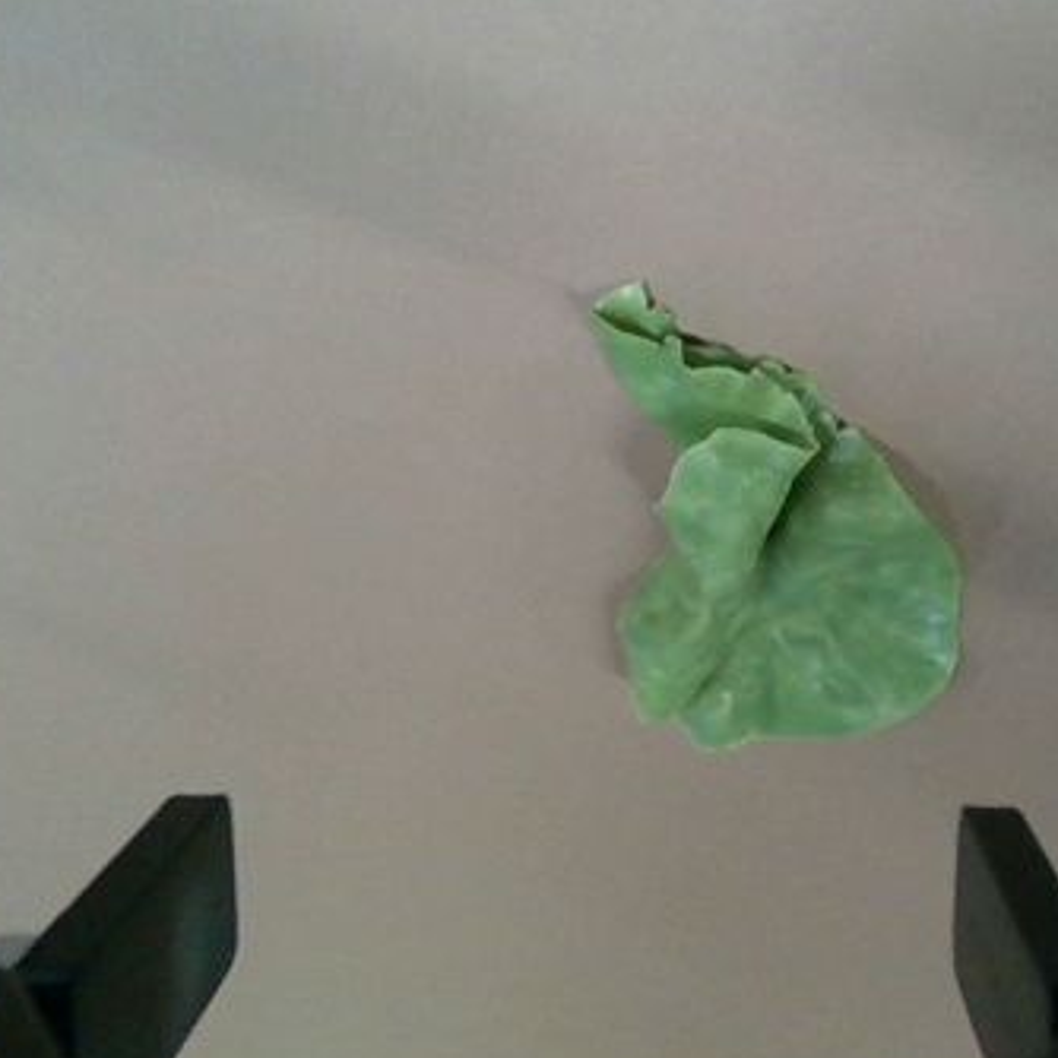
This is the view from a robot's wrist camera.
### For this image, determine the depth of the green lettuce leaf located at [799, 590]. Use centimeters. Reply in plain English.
I'd estimate 34.8 centimeters.

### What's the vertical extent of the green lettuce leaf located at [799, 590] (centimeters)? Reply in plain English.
I'd say 2.4 centimeters.

